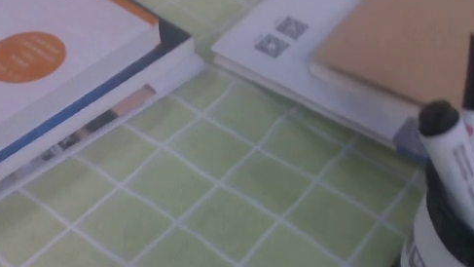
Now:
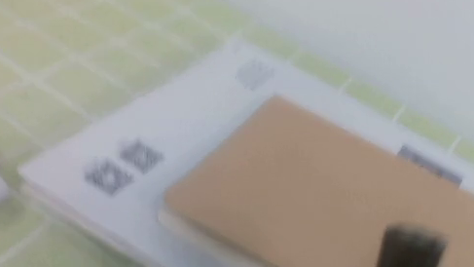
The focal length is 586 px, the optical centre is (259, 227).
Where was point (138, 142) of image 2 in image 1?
[288, 18]
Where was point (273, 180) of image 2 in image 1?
[395, 33]
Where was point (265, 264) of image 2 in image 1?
[391, 93]
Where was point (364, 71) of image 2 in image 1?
out of view
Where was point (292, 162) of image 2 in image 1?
[410, 17]
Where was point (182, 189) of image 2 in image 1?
[325, 47]
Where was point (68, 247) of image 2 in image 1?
[249, 98]
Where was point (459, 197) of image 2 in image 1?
out of view
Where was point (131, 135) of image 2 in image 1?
[283, 14]
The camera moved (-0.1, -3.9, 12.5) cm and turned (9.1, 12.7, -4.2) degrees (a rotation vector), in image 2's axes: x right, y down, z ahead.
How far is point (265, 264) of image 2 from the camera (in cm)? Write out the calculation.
Match in image 1: (391, 93)
Lens distortion: small
With the camera's turn undone = (391, 93) rotated by (-9.1, -12.7, 4.2) degrees = (263, 196)
Parallax in y = 196 - 264 = -68 px
Pixels from centre = 196 - 227 = -31 px
Depth = (focal length × move down - pixels from centre × move ahead) / parallax = (586 × (-3.9) - (-31) × 12.5) / (-68) = (-2285.4 - (-387.5)) / (-68) = -1897.9 / (-68) = 27.9 cm
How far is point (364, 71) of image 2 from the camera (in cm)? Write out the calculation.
Match in image 1: out of view, so can't triangulate
Estimated depth ≈ 49.0 cm
